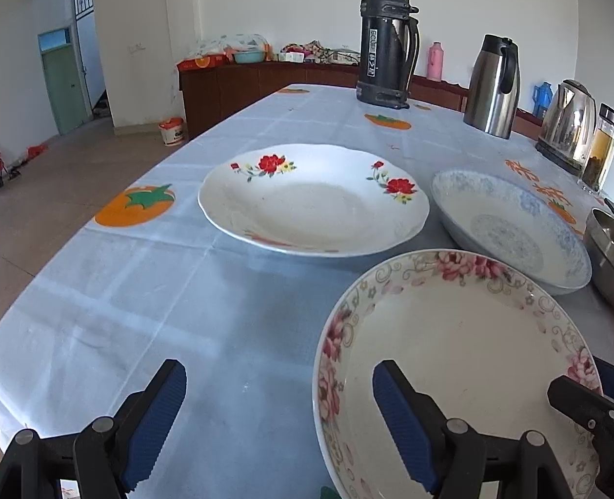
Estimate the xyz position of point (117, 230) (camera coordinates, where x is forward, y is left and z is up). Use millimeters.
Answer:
(226, 165, 21)

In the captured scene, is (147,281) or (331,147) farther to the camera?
(331,147)

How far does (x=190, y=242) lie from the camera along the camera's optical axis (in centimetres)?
21.5

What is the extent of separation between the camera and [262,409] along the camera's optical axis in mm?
123

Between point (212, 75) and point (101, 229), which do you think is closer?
point (101, 229)

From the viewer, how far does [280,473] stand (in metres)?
0.099

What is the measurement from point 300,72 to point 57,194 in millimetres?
2385

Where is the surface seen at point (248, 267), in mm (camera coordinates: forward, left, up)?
(195, 38, -12)

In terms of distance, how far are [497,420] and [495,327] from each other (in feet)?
0.196

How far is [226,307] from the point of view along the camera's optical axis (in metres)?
0.168

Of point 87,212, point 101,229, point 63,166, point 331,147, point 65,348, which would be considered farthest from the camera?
point 63,166

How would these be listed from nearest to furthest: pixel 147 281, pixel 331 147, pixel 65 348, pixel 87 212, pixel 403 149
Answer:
pixel 65 348, pixel 147 281, pixel 331 147, pixel 403 149, pixel 87 212

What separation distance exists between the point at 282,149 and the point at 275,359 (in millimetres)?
211

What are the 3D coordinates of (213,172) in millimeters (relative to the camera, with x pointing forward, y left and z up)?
(241, 77, 67)

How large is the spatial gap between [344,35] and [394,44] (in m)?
2.144

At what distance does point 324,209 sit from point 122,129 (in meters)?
4.116

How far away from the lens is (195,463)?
9.8 centimetres

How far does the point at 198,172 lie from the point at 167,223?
0.100 metres

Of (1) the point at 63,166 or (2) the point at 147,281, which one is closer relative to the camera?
(2) the point at 147,281

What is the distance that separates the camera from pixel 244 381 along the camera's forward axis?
13.3cm

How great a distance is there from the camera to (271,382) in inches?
5.27

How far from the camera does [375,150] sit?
0.376m

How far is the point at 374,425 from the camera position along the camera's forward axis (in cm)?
11.2
